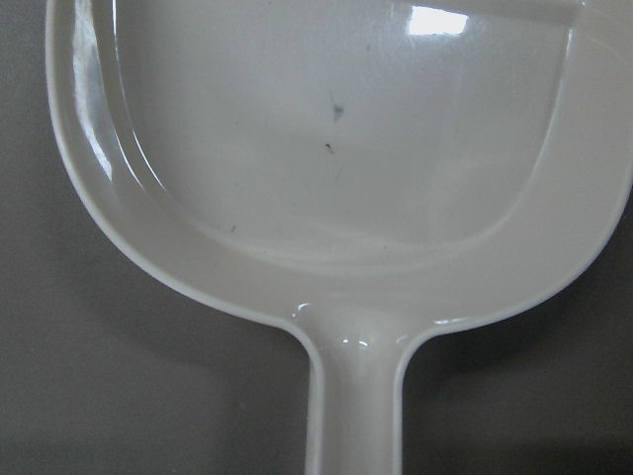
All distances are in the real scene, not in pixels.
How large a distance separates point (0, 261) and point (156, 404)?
90 mm

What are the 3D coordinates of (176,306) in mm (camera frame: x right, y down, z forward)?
(-62, 29, 203)

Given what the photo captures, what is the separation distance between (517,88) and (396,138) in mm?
65

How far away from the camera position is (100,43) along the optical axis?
0.635 feet

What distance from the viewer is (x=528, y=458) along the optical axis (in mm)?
227

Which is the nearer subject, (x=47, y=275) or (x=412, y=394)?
(x=47, y=275)

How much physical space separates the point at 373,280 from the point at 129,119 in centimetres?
12.8

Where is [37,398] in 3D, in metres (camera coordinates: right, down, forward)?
(-0.120, 0.068, 0.197)

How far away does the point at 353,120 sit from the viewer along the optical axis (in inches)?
8.28

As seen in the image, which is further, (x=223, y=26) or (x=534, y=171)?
(x=534, y=171)

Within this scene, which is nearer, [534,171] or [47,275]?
[47,275]

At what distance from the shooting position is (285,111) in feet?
0.677

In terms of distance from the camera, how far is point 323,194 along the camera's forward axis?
21.0 centimetres

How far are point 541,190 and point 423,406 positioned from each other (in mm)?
118

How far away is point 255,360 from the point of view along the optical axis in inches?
8.20

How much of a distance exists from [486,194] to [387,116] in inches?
2.37

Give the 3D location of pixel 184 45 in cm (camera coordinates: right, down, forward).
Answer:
(-5.8, -8.5, 20.0)

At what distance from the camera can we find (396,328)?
19.9 centimetres

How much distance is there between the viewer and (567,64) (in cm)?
22.2

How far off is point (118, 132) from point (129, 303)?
0.242ft

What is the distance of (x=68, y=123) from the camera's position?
7.41 inches
